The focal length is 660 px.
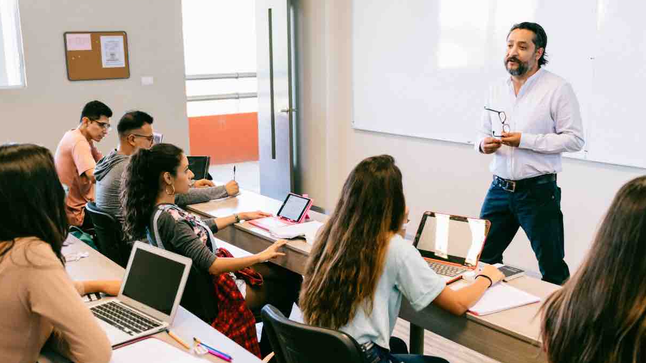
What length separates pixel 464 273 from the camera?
2.30 m

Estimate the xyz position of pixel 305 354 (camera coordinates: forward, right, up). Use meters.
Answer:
(1.80, -0.05, -0.47)

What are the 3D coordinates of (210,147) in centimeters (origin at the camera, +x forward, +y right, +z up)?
(858, -148, 45)

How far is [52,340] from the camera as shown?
1.67m

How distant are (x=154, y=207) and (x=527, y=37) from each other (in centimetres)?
197

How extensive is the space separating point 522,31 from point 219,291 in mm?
1938

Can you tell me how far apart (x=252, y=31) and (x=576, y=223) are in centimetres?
592

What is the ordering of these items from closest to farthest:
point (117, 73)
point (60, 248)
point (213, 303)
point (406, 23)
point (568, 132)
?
point (60, 248) < point (213, 303) < point (568, 132) < point (406, 23) < point (117, 73)

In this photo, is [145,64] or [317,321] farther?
[145,64]

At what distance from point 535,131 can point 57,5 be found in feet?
14.2

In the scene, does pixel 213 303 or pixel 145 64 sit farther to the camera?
pixel 145 64

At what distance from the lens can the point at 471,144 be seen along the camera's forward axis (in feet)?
15.7

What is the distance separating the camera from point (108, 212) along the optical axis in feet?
10.2

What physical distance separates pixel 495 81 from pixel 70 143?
2780mm

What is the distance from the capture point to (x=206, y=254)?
7.96 ft

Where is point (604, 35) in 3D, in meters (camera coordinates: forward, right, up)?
(3.88, 1.60, 0.84)

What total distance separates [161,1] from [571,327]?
219 inches

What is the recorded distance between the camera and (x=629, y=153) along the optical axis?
152 inches

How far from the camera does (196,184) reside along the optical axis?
12.5 ft

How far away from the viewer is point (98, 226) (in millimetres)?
2918

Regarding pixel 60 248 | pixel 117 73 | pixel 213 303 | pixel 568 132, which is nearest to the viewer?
pixel 60 248

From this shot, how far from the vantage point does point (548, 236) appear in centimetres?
321

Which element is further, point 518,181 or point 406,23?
point 406,23
